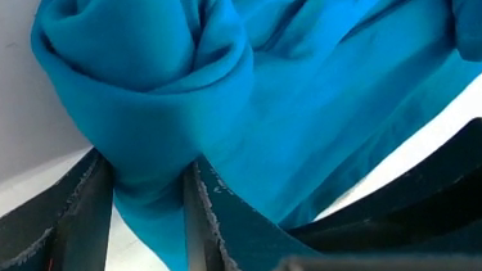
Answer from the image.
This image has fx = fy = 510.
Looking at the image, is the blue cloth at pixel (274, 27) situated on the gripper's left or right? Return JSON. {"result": "right"}
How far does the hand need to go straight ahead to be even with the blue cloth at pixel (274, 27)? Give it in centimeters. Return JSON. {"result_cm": 4.9}
